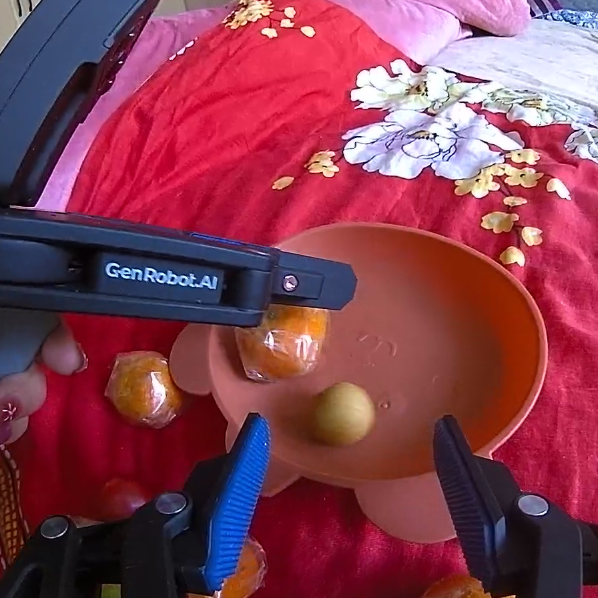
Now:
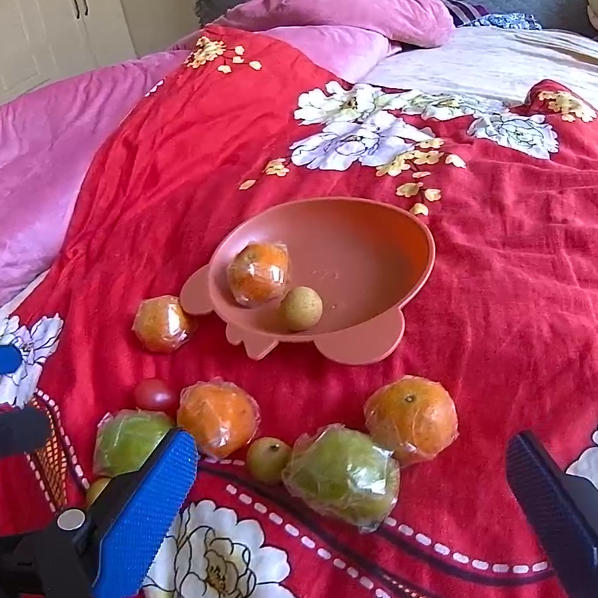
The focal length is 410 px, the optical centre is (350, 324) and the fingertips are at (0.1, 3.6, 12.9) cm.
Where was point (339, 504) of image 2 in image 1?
out of view
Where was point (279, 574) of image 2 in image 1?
out of view
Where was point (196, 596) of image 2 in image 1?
out of view
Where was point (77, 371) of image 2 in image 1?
[41, 433]
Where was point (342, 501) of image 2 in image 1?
out of view
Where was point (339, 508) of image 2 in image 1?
out of view
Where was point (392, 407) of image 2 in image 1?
out of view
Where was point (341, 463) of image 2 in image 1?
out of view
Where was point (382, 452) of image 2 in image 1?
out of view
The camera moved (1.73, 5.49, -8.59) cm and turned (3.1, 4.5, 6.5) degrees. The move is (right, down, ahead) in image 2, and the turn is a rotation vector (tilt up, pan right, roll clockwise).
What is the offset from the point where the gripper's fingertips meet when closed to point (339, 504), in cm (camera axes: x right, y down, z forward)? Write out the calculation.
Same point in image 1: out of view, so can't triangulate
Estimated depth ≈ 15.5 cm
Right of the camera ≈ -0.5 cm
Down from the camera ≈ 7.3 cm
Offset = (right, down, depth) - fingertips = (-0.5, 7.3, 15.5) - (0.1, 3.6, 12.9) = (-0.6, 3.7, 2.6) cm
Would closing now pinch that exact spot? no
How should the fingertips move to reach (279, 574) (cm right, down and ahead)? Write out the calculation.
Same point in image 1: out of view, so can't triangulate
Estimated depth ≈ 15.3 cm
Right of the camera ≈ -3.1 cm
Down from the camera ≈ 10.9 cm
Offset = (right, down, depth) - fingertips = (-3.1, 10.9, 15.3) - (0.1, 3.6, 12.9) = (-3.2, 7.3, 2.4) cm
Would closing now pinch that exact spot? no
